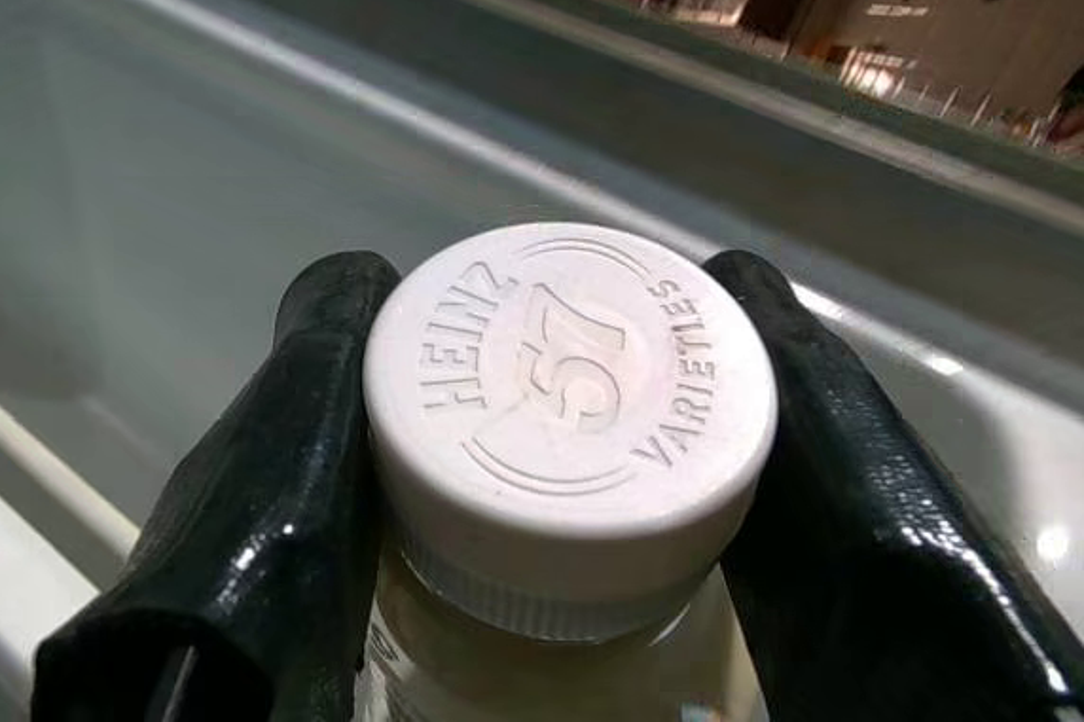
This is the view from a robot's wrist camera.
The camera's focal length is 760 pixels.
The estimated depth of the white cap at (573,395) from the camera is 2.6 inches.
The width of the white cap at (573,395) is 1.4 inches.
